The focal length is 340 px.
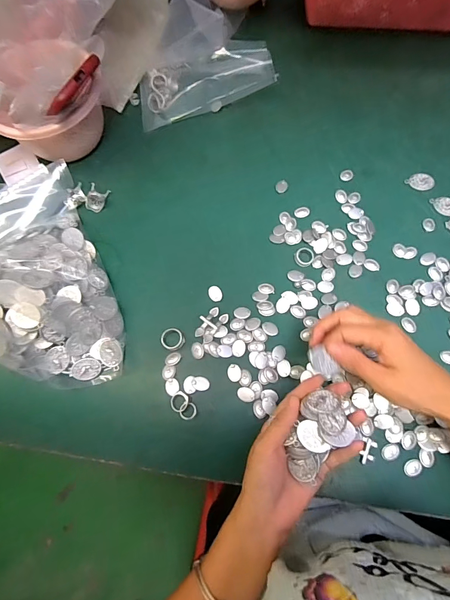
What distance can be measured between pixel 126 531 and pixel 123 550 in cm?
4.6

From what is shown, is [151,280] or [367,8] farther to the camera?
[367,8]

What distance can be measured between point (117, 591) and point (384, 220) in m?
1.136

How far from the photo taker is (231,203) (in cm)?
46.2

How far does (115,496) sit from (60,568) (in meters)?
0.218

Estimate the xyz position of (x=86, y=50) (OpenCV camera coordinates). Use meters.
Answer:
(-0.171, -0.310, 0.426)

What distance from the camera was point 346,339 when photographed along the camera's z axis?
304mm

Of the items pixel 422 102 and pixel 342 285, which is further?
pixel 422 102

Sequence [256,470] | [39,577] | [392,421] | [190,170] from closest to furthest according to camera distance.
[256,470]
[392,421]
[190,170]
[39,577]

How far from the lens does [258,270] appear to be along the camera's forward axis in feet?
1.399

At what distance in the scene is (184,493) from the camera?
3.397 feet

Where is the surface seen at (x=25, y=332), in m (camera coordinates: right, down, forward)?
(-0.211, 0.034, 0.364)

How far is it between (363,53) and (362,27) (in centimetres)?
4.1

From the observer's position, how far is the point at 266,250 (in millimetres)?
435

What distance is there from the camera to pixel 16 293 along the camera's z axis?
36.5cm

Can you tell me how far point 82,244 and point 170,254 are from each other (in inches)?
4.40

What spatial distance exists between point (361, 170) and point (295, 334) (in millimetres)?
245

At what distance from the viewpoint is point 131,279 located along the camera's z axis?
0.434 m

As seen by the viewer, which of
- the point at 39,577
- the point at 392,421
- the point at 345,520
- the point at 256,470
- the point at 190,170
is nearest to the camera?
the point at 256,470

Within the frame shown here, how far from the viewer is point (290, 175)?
18.29 inches

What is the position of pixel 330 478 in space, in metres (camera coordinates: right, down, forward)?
(0.109, 0.184, 0.355)

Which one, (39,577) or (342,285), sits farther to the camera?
(39,577)

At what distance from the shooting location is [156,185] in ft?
1.568
